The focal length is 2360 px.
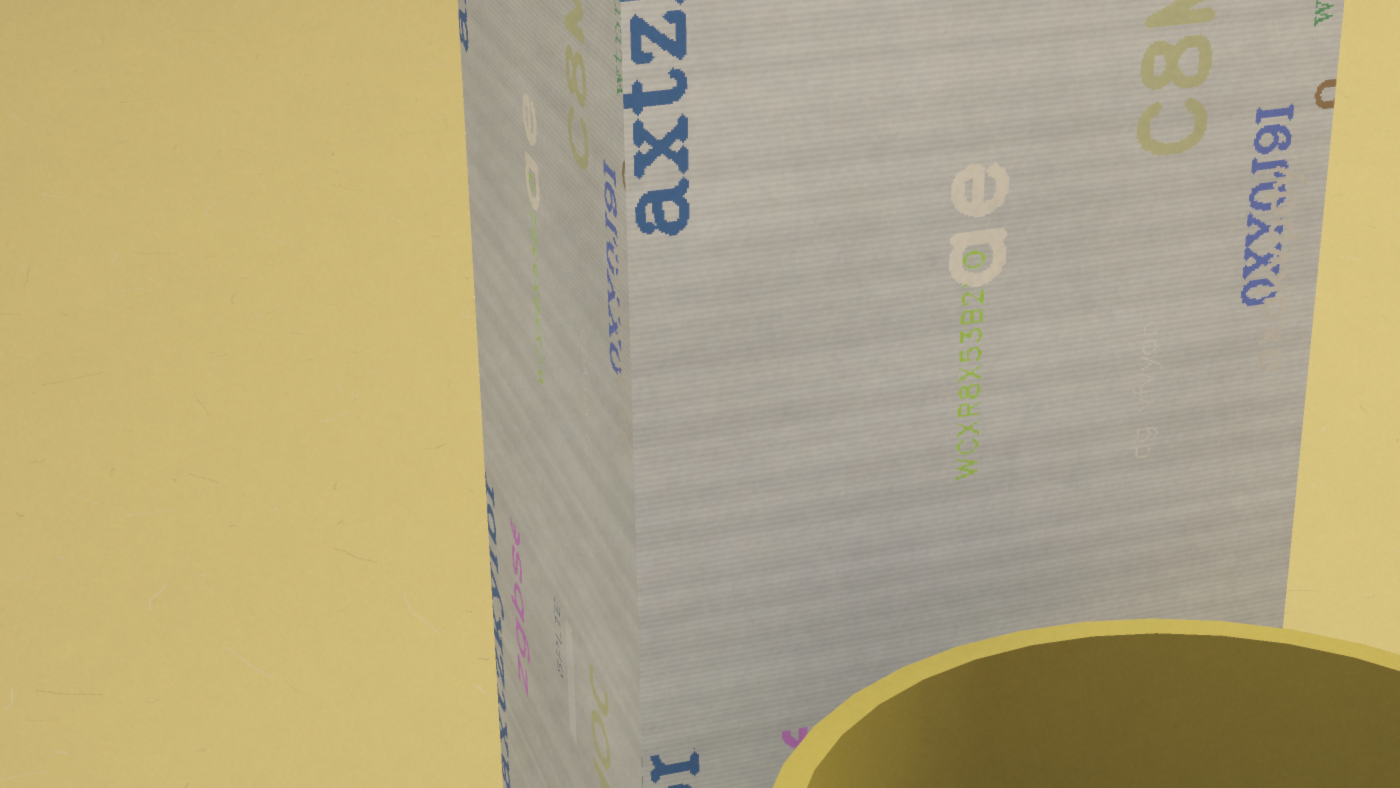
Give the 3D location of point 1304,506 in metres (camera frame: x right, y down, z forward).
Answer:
(0.126, 0.023, 0.493)

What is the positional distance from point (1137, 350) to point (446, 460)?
0.944 feet

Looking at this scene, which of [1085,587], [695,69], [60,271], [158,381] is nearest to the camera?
[695,69]

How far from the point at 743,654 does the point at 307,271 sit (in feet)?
1.30

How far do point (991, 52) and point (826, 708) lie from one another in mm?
74

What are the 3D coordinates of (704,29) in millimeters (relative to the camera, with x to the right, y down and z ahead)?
(0, -34, 222)

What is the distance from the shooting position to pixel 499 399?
0.984 feet

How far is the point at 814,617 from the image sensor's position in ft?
0.82

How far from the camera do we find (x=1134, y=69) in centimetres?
23.8

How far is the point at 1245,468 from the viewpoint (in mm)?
261

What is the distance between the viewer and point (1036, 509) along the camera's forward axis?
25.5cm

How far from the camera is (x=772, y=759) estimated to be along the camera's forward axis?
0.843ft

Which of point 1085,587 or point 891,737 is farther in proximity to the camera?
point 1085,587

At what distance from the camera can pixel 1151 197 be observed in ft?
0.80

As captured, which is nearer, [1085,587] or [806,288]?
[806,288]

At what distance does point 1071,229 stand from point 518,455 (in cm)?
8.3

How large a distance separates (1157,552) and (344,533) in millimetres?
258

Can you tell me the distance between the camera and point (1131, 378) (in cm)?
25.2

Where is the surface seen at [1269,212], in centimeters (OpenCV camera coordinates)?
(6.0, -1.9, 24.9)

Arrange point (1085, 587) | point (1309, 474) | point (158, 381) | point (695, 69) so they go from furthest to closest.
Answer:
point (158, 381)
point (1309, 474)
point (1085, 587)
point (695, 69)

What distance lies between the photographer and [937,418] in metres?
0.25

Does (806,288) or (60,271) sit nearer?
(806,288)
